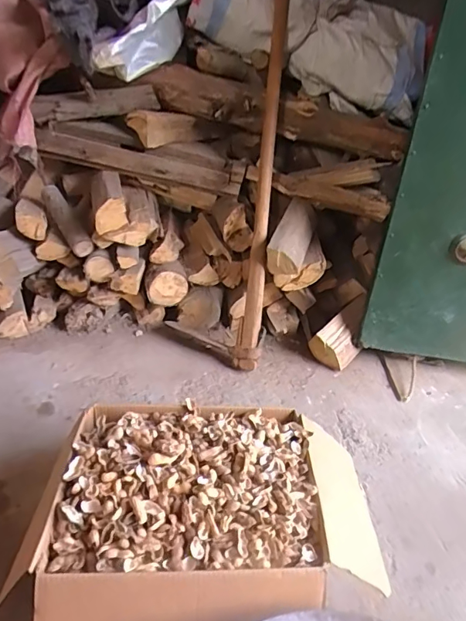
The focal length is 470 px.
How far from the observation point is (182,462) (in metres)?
0.65

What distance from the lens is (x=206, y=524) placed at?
0.57 meters

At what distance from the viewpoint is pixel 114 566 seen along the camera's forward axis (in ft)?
1.80

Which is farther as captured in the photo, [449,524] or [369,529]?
[449,524]

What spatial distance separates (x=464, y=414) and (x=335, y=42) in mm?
869

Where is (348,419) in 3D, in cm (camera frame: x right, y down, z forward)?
(25.0, 23.5, 98.2)

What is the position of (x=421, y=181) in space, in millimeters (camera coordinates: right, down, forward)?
(376, -254, 919)

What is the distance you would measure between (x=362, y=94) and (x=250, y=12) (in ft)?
1.03

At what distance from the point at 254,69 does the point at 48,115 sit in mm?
464

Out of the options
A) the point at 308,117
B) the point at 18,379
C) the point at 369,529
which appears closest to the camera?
the point at 369,529

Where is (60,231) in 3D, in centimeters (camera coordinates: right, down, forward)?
(-39.4, -18.1, 111.9)

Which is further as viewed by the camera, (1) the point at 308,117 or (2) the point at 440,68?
(1) the point at 308,117

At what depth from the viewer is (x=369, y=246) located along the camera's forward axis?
1.22 metres

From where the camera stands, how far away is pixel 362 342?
1.11 meters

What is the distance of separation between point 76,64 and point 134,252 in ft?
1.25

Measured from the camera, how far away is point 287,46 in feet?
3.41

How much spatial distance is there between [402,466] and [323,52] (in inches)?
35.52

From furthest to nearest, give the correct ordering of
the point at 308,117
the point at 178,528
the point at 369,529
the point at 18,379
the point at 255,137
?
the point at 255,137
the point at 308,117
the point at 18,379
the point at 369,529
the point at 178,528

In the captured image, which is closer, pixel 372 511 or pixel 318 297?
pixel 372 511

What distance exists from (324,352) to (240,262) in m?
0.30

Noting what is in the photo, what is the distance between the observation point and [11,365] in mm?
1053

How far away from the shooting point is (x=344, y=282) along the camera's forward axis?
1.21 metres

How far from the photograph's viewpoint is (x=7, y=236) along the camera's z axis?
43.02 inches
